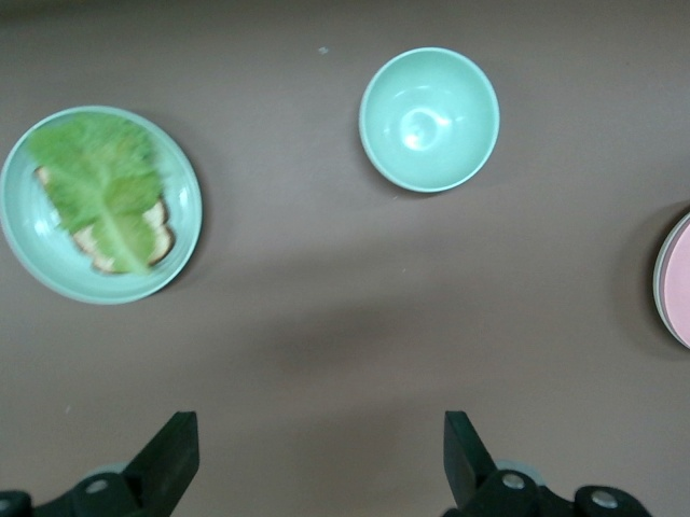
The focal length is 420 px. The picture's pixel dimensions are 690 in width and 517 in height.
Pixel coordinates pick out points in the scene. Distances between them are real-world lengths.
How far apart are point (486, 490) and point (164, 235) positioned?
416mm

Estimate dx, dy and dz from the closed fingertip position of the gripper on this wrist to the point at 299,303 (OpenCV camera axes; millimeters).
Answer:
(-45, -17, 308)

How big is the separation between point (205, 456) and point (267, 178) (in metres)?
0.33

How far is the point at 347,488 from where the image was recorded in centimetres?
50.7

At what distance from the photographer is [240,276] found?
1.525 ft

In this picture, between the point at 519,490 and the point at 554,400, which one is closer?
the point at 519,490

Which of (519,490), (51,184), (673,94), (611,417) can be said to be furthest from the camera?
(611,417)

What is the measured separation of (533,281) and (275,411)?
0.34 metres

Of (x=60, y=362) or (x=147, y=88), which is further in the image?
(x=60, y=362)

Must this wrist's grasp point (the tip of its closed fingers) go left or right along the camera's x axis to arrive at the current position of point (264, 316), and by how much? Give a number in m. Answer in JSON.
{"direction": "left", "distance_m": 0.084}

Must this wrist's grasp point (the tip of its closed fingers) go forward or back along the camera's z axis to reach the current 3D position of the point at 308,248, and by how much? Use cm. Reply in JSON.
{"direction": "forward", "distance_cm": 30.0}

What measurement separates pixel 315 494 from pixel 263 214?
1.126 ft

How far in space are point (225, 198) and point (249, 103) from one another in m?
0.10

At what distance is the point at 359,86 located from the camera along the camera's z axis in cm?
44.4

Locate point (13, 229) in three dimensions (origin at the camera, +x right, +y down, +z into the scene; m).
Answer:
(-0.345, -0.034, 0.426)

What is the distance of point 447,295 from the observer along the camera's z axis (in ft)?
1.57

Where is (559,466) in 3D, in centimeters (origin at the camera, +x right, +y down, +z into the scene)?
(26.3, 25.5, 51.8)

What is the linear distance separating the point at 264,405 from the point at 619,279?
0.44m

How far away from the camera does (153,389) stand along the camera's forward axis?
478 mm

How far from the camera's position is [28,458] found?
48.2cm

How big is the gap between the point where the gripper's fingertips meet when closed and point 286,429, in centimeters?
36.0

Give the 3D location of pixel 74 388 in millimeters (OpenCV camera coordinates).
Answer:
(-313, 143, 473)

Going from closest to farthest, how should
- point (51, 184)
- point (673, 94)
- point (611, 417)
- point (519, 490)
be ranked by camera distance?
point (519, 490) < point (51, 184) < point (673, 94) < point (611, 417)

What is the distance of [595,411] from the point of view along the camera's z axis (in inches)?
20.08

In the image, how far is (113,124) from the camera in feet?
1.35

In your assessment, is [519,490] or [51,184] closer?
[519,490]

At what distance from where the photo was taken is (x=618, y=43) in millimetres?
450
